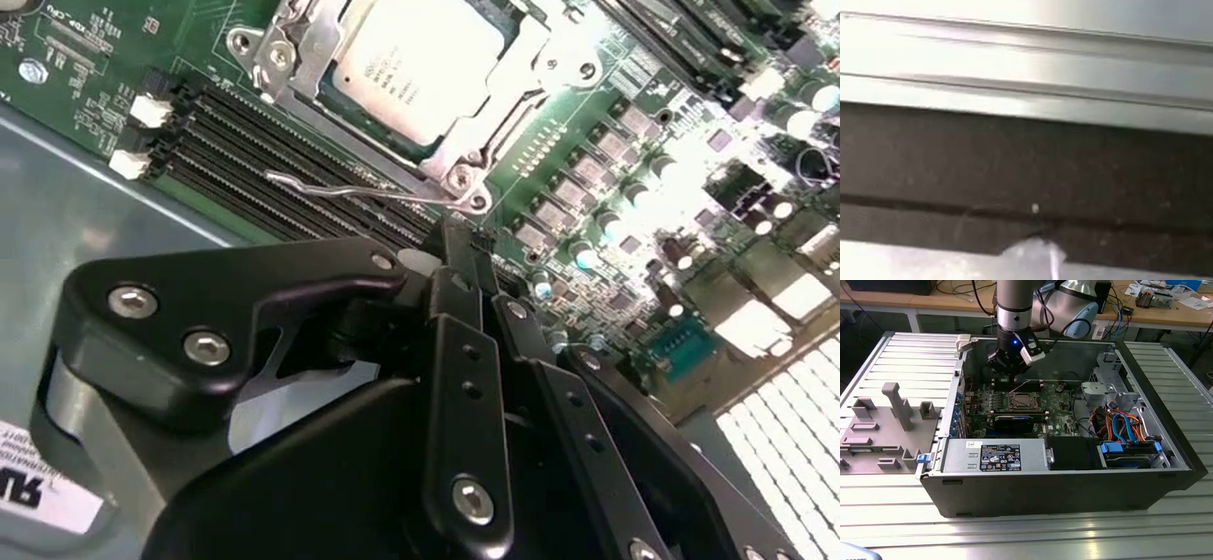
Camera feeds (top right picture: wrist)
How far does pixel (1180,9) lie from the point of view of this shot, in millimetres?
219 mm
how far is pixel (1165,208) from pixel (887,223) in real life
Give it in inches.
0.9 in
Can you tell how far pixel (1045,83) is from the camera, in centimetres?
22.5 cm
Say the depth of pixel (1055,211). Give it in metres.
0.048 m
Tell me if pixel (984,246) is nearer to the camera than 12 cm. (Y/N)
Y
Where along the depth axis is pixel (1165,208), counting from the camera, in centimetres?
4.6 cm
